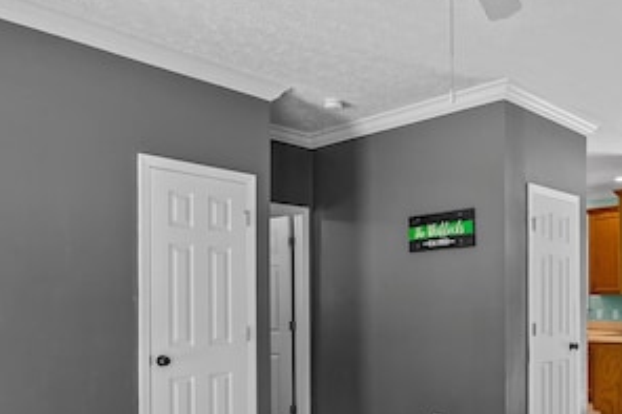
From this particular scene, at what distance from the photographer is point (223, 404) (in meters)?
3.90

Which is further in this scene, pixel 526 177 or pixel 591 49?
pixel 526 177

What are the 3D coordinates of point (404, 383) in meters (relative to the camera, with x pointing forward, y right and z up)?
(4.51, 0.70, -1.33)

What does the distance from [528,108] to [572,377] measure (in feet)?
6.78

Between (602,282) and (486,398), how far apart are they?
3.65 meters

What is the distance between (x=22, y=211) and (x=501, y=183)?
273 centimetres

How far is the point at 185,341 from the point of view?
382cm

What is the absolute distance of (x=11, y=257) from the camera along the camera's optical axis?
341 cm

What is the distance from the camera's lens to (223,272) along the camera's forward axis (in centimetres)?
403

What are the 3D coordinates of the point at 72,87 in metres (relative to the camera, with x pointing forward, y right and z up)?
(3.71, -1.18, 0.58)

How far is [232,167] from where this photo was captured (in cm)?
422

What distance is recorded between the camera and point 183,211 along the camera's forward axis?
3940 mm

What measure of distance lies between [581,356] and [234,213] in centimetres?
281

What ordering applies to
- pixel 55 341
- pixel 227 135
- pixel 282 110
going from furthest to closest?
pixel 282 110, pixel 227 135, pixel 55 341

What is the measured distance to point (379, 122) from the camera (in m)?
4.98

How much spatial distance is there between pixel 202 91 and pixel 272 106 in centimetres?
84

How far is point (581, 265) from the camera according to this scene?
4649 mm

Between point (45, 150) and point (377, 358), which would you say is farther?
point (377, 358)

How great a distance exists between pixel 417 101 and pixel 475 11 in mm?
1451

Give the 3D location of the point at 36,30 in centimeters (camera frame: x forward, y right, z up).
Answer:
(365, -130, 84)

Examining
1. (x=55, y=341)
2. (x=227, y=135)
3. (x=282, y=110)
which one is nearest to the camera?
(x=55, y=341)

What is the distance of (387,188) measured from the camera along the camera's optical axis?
16.1 ft

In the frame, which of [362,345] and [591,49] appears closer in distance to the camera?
[591,49]
